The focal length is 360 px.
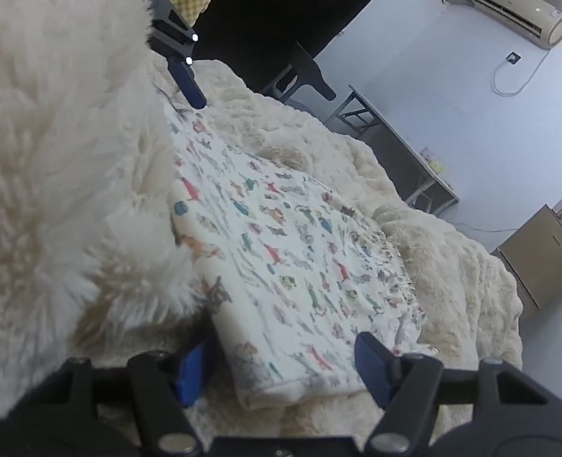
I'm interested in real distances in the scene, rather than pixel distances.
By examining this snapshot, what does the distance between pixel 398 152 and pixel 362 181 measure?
105.9cm

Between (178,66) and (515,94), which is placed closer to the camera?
(178,66)

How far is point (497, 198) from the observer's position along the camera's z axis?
1994 millimetres

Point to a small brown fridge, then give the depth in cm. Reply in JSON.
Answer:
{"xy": [540, 257], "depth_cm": 140.4}

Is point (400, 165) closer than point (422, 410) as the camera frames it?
No

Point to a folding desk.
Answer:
[399, 150]

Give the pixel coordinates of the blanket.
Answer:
(4,155)

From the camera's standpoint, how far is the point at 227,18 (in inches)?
64.25

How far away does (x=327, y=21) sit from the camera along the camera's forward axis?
215.4cm

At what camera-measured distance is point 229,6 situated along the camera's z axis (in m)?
1.565

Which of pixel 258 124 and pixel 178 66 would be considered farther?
pixel 258 124

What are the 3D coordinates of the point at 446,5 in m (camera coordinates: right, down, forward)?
(1.428, -1.991, 2.490)

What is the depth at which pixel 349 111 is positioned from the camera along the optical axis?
2600 mm

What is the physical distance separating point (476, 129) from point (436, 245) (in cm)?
199.2

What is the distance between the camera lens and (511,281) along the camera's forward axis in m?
0.775

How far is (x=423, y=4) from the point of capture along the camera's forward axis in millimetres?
2428

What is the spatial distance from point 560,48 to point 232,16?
2.269 metres

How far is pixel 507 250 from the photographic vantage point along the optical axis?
153.9cm

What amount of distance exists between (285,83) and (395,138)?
0.820 meters

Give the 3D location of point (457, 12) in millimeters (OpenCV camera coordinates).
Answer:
(1498, -1893, 2438)
